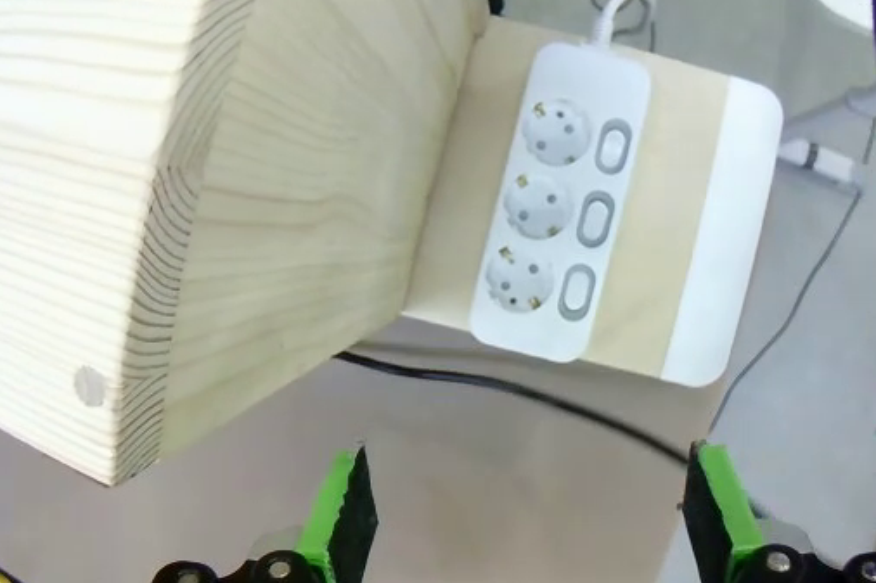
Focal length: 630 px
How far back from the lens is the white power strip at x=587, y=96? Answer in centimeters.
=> It's roughly 33.9 cm from the lens.
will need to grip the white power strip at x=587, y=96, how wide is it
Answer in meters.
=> I'd say 0.069 m.
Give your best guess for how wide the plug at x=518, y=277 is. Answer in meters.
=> It's about 0.038 m across.
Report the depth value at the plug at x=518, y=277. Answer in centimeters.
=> I'd say 34.5 cm.
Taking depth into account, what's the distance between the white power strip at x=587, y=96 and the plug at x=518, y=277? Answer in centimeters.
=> About 11.0 cm, straight-line.
